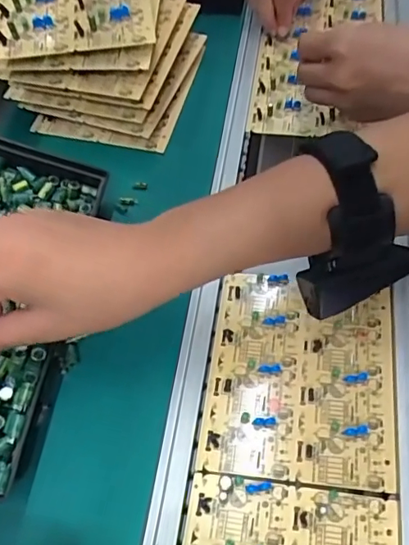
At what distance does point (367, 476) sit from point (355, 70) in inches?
10.70

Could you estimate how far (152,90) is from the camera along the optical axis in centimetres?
40.6

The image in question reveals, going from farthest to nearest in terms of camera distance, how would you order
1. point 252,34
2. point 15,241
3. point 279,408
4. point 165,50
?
point 252,34 → point 165,50 → point 279,408 → point 15,241

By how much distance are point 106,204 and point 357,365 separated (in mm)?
221

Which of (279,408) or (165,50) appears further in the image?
(165,50)

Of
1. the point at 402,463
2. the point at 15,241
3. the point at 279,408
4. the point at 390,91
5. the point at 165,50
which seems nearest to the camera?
the point at 15,241

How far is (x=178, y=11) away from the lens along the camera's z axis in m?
0.448

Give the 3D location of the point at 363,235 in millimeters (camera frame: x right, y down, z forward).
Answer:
(85, -20, 268)

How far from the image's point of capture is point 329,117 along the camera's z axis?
1.448 ft

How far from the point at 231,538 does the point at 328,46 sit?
13.05 inches

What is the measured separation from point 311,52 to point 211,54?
157 millimetres

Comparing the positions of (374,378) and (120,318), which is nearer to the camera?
(120,318)

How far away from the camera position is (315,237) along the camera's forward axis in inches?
10.46

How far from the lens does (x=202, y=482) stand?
301 millimetres

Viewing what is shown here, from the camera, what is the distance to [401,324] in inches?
12.88

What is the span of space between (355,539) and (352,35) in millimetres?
325

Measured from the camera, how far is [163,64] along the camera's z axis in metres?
0.425

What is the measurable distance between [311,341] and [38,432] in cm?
18.2

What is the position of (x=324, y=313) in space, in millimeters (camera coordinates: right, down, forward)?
(73, 25, 303)

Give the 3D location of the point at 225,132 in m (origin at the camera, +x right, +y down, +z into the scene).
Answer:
(0.023, -0.150, 0.546)

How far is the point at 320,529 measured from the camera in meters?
0.282

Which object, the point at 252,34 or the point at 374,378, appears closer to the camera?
the point at 374,378

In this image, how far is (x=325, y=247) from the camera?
27.4 centimetres
